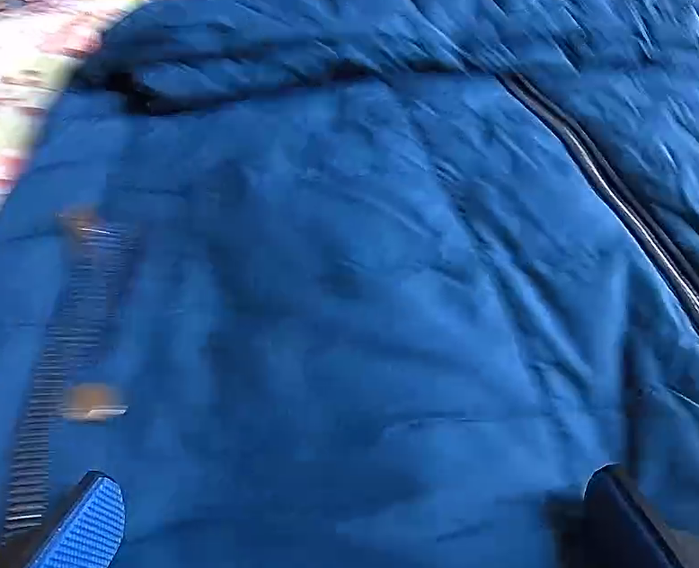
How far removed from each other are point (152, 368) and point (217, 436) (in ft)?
0.100

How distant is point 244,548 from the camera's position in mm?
101

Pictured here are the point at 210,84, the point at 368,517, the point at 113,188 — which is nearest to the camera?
the point at 368,517

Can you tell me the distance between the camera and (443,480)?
0.110m

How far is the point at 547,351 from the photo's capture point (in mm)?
134

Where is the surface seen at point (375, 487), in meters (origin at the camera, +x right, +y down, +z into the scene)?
(0.005, 0.042, 0.109)

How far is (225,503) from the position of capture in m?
0.108

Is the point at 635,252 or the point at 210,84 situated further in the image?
the point at 210,84

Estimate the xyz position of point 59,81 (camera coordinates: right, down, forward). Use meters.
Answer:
(-0.214, -0.155, 0.354)

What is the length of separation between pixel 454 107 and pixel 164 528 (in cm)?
20.1

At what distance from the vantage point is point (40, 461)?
11.9 centimetres

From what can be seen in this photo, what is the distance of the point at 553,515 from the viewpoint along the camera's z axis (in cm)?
10.4

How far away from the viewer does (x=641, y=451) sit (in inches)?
4.43

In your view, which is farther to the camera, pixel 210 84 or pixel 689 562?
pixel 210 84

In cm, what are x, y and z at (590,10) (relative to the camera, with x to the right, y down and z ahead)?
(14.4, -16.7, 28.2)

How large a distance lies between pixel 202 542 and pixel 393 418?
0.050m

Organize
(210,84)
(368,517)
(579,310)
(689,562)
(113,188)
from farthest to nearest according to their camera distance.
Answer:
1. (210,84)
2. (113,188)
3. (579,310)
4. (368,517)
5. (689,562)

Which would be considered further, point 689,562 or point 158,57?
point 158,57

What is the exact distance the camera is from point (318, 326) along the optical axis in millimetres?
143

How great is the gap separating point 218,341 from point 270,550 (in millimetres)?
61

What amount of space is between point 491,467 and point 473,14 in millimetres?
260

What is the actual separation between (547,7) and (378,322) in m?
0.249

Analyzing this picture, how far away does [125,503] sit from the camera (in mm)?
110
